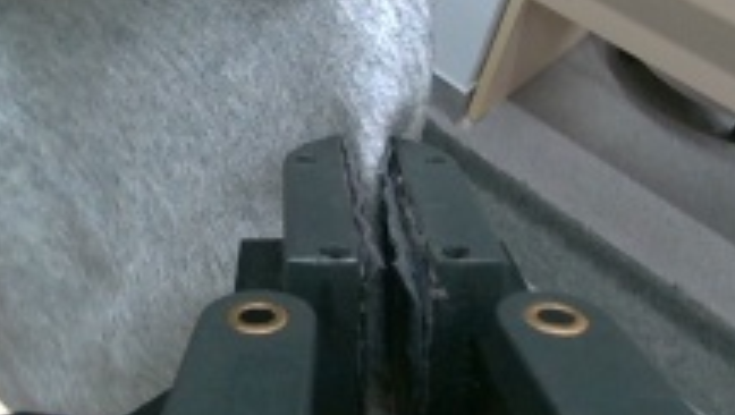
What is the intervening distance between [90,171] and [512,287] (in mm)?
121

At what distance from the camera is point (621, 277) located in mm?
1386

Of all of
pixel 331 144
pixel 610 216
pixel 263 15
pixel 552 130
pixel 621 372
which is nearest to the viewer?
pixel 621 372

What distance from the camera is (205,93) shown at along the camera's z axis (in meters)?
0.153

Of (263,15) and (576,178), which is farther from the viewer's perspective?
(576,178)

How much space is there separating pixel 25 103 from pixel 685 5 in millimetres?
1229

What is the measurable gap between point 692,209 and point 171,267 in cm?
154.4

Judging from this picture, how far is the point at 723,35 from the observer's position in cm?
120.0

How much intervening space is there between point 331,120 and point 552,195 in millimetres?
1419

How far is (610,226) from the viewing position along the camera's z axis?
4.822 feet

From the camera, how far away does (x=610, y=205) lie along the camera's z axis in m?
1.509

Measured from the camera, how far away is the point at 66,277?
17.7 centimetres

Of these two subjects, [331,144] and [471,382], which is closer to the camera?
[471,382]

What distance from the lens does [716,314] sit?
1371 mm

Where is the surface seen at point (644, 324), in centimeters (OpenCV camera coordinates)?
(47.0, 19.8, 132.7)

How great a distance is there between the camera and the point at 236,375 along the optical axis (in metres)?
0.062

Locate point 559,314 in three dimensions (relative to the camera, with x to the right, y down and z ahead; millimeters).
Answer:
(18, 10, 73)

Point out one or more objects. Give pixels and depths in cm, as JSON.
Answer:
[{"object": "cap", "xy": [161, 86], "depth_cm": 15.8}, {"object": "beige desk", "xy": [719, 11], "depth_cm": 118.2}]
